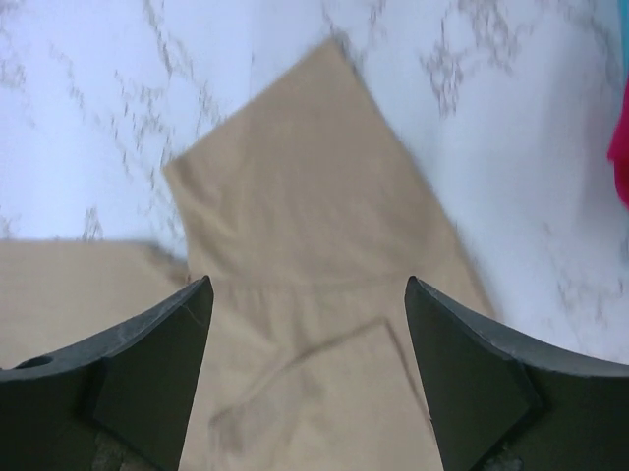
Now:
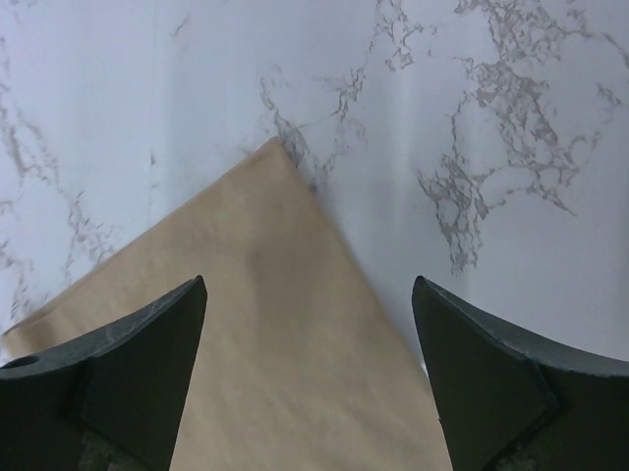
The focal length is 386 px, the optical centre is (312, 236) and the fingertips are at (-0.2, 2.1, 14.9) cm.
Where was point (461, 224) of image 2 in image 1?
[446, 86]
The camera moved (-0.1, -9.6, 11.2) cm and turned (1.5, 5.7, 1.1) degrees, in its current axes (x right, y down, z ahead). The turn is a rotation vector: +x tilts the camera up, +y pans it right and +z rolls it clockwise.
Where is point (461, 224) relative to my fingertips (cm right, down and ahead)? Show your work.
In image 1: (446, 86)
Lens distortion: small
With the camera's turn undone = (446, 86) rotated by (-1.5, -5.7, -1.1) degrees = (401, 99)
Parallax in y = 99 - 224 = -125 px
Pixels from centre = 99 - 236 = -137 px
Depth = (focal length * move down - pixels from centre * move ahead) / parallax = (386 * (-9.6) - (-137) * 11.2) / (-125) = (-3705.6 - (-1534.4)) / (-125) = -2171.2 / (-125) = 17.4 cm
Right of the camera = (x - centre x) * depth / focal length = (461 - 312) * 17.4 / 386 = 6.7 cm
Down from the camera = (y - centre y) * depth / focal length = (224 - 236) * 17.4 / 386 = -0.5 cm
From the fingertips = (right, down, depth) - fingertips = (6.7, -0.5, 17.4) - (-0.2, 2.1, 14.9) = (6.9, -2.6, 2.5) cm
Between the fingers? no
